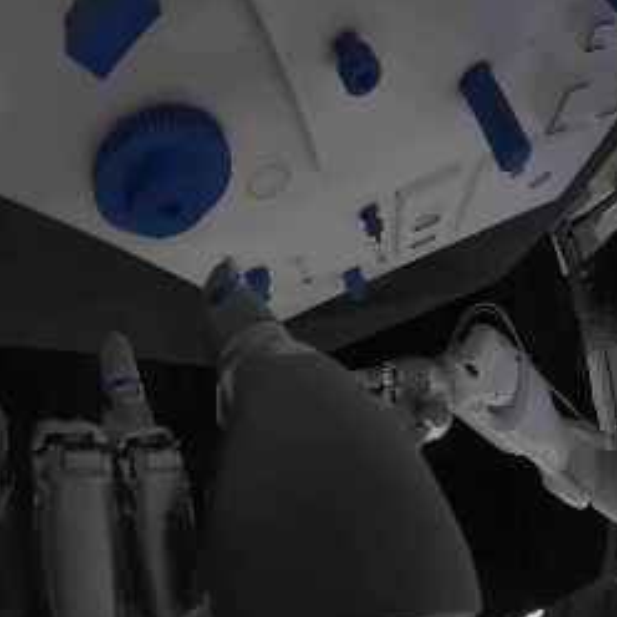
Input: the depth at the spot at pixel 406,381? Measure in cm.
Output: 43.6 cm
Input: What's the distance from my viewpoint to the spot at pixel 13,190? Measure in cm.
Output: 10.1 cm
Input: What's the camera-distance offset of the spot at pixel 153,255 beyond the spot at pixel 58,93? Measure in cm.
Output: 10.8 cm
